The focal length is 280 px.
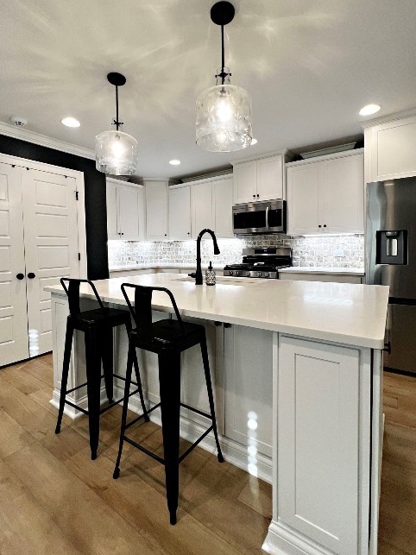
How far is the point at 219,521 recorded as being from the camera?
1.38m

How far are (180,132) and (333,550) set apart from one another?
3.46 m

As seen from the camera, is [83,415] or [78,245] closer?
[83,415]

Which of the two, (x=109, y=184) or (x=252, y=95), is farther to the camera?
(x=109, y=184)

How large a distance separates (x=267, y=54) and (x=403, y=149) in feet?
6.10

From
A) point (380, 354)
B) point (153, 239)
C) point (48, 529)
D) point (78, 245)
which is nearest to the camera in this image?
point (380, 354)

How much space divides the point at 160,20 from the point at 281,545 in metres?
2.65

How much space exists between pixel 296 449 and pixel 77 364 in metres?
1.66

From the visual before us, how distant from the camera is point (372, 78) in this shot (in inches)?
84.7

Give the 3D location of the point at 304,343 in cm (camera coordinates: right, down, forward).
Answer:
(36, 24, 108)

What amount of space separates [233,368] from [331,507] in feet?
2.33

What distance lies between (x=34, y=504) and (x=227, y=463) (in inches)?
40.0

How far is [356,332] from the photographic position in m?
0.96

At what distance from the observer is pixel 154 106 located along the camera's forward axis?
253 centimetres

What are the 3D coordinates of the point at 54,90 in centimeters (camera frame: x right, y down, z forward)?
(-128, -156, 221)

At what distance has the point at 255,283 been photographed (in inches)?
90.6

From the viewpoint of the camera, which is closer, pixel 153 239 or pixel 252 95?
pixel 252 95

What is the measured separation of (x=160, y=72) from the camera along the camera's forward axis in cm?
201

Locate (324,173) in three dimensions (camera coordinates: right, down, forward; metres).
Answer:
(1.49, -1.36, 3.56)

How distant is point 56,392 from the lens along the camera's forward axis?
2.35 meters

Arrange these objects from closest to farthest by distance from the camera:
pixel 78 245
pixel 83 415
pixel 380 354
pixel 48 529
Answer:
pixel 380 354, pixel 48 529, pixel 83 415, pixel 78 245

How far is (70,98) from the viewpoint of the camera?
2355 mm

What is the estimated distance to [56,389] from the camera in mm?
2345
